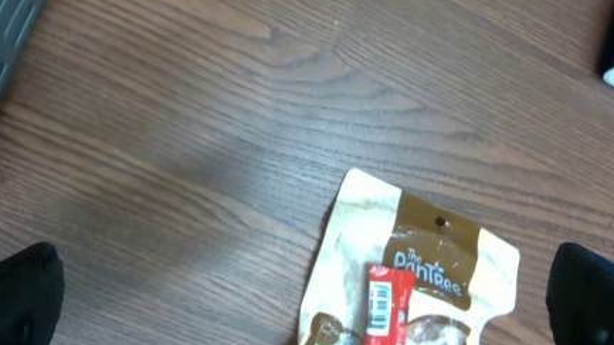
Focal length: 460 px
- What depth does the camera see the packet at pixel x=389, y=230 at in mm? Roughly is fine. Leave out the unit.
= 324
- I'm aiming for the packet at pixel x=389, y=230: left or right from here?
= right
